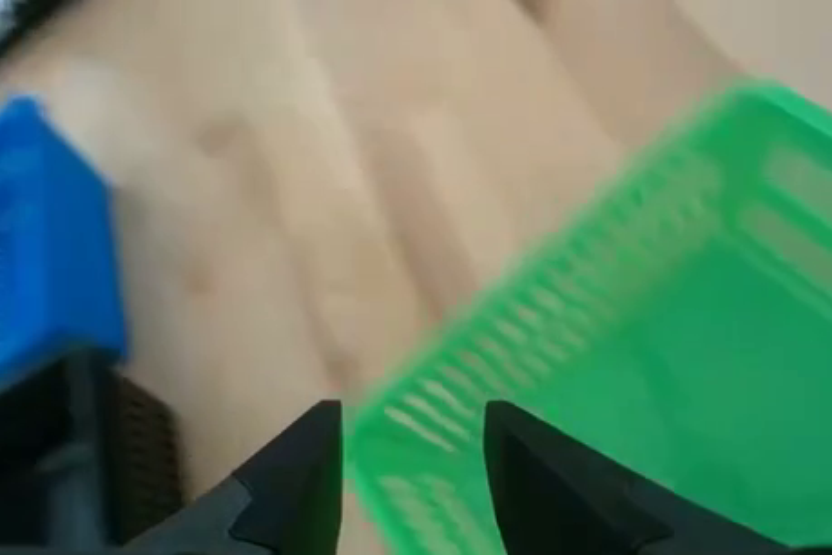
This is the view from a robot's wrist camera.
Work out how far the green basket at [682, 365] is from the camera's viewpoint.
7.3 inches
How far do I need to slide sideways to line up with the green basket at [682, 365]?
3.6 inches to the right
